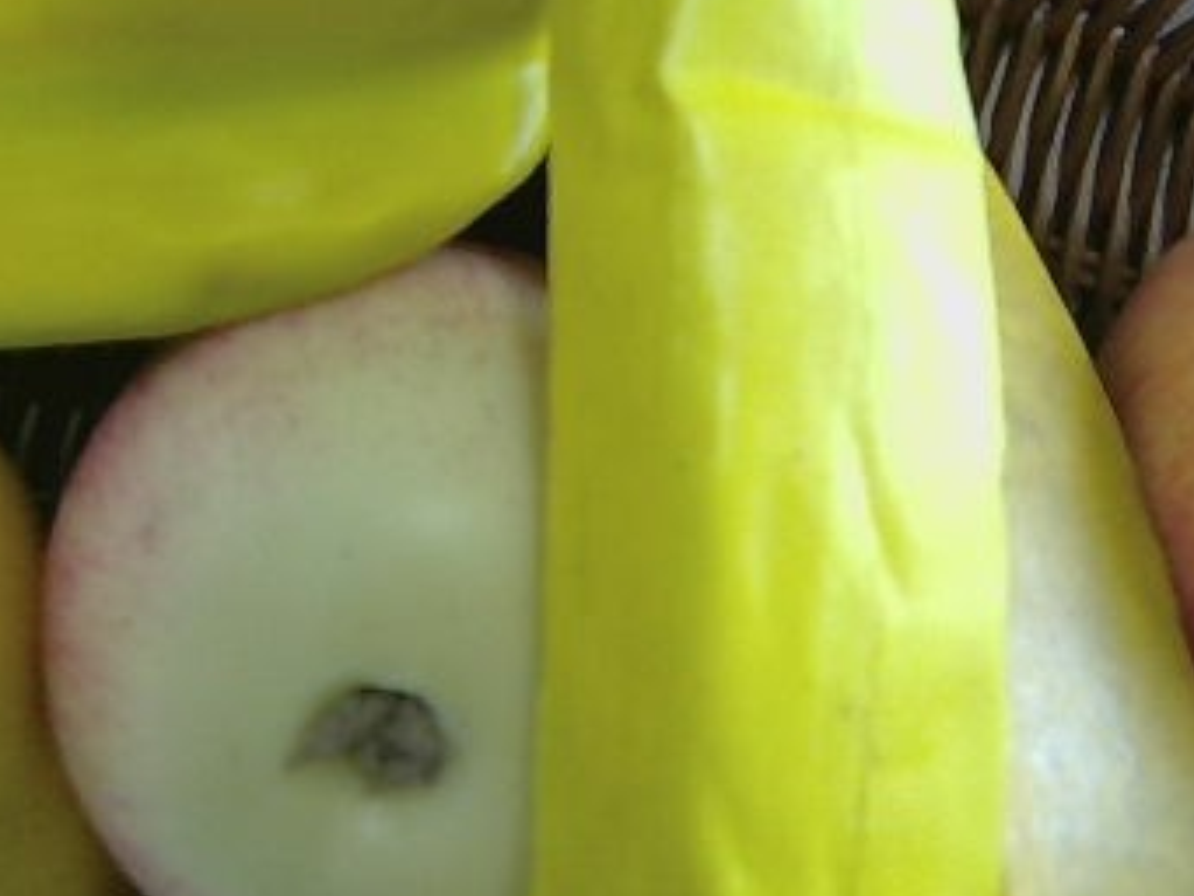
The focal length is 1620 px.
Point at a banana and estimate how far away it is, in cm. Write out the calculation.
Position in the image: (768, 764)
Opposite edges: (552, 323), (993, 339)
Apparent size = sqrt((993 - 552)^2 + (339 - 323)^2) = 441 px
Real size: about 3.5 cm
Depth = focal length * real size / apparent size = 1620 * 3.5 / 441 = 12.9 cm
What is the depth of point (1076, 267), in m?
0.229
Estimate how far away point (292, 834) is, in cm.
15.4
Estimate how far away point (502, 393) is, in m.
0.158
